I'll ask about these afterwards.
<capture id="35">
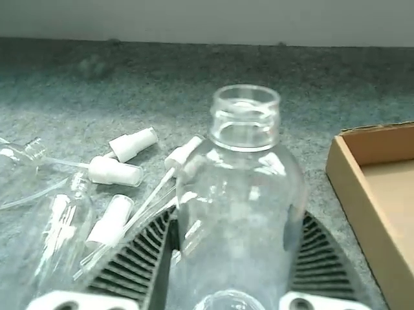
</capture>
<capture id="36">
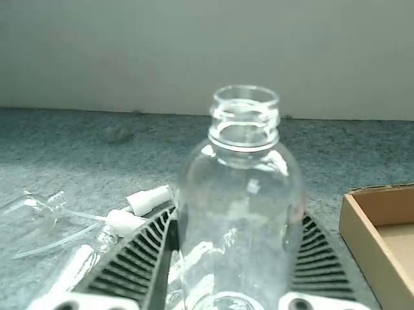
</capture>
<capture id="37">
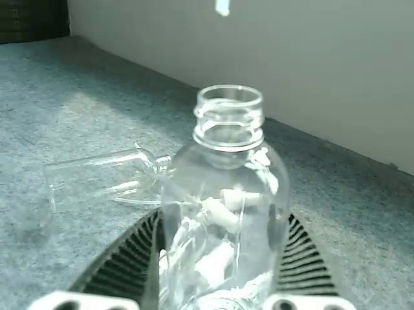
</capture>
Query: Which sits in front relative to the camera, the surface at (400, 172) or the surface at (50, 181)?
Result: the surface at (50, 181)
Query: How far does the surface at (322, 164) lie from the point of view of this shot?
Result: 383 millimeters
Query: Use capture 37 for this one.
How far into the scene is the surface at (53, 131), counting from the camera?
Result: 350 millimeters
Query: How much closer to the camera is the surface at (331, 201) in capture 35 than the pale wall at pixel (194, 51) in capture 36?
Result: 184 millimeters
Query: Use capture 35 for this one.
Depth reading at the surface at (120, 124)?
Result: 315 millimeters
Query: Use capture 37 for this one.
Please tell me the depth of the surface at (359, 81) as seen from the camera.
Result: 387 millimeters
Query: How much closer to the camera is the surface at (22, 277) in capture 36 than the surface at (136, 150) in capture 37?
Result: 110 millimeters
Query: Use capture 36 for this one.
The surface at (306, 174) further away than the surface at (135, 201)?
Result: yes
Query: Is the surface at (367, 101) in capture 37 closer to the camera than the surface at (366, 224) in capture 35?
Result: no
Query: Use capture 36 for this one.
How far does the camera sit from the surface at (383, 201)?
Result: 238 millimeters
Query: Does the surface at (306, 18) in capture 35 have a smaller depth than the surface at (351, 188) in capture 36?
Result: no
